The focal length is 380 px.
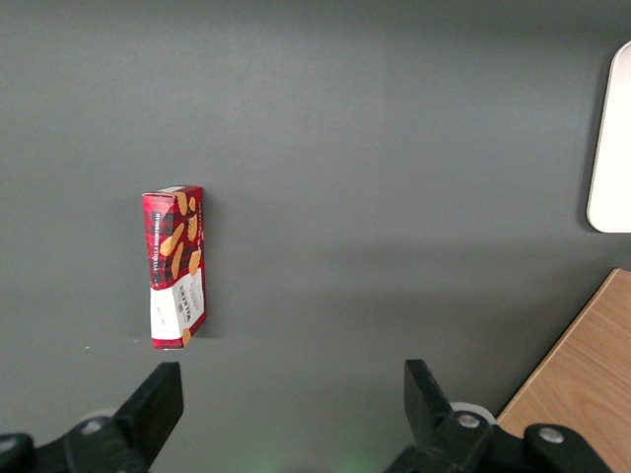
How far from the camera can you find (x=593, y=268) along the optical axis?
568mm

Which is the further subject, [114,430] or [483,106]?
[483,106]

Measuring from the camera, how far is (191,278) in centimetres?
50.9

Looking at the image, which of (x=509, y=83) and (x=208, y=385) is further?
(x=208, y=385)

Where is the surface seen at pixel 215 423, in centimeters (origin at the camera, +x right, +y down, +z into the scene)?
(-16.9, 29.8, 62.5)

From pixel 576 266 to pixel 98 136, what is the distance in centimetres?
70.4

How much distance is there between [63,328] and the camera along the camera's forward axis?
57.2 cm

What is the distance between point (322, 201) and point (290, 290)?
141 mm

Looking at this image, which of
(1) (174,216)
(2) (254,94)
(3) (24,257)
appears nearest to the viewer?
(1) (174,216)

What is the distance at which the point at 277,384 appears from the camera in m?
0.61

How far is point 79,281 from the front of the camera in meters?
0.55

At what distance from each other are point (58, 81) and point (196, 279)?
311 millimetres

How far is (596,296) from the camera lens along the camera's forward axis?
0.56 metres

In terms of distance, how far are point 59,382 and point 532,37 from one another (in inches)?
33.18

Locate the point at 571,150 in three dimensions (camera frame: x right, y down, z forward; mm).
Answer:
(350, -127, 526)

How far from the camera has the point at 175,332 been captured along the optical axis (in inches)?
18.81

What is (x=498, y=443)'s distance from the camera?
0.316 feet

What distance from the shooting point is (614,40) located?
49.3 centimetres

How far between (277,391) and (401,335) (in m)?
0.22

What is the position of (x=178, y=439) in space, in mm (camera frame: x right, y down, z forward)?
(-241, 341, 657)

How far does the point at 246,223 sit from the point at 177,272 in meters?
0.12

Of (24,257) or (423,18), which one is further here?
(24,257)

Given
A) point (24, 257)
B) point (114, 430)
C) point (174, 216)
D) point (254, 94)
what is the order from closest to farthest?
point (114, 430) → point (174, 216) → point (254, 94) → point (24, 257)
